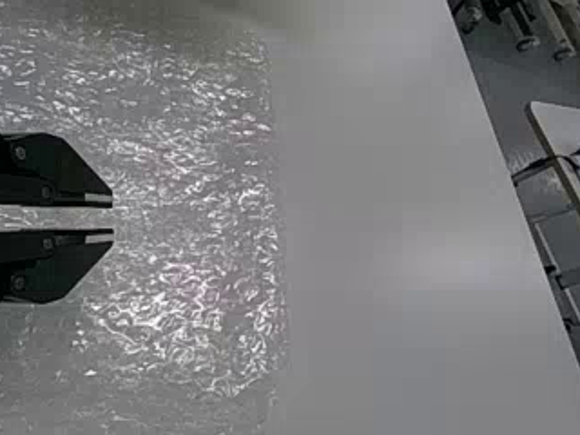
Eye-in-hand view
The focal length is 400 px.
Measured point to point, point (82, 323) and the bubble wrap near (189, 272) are 6.6 cm apart.
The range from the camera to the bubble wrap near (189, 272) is 24.3 cm.
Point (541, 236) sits 190.1 cm from the camera.
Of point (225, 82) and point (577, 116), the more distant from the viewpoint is point (577, 116).
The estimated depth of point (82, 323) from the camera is 20.4 cm.
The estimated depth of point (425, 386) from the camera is 30.0 cm.
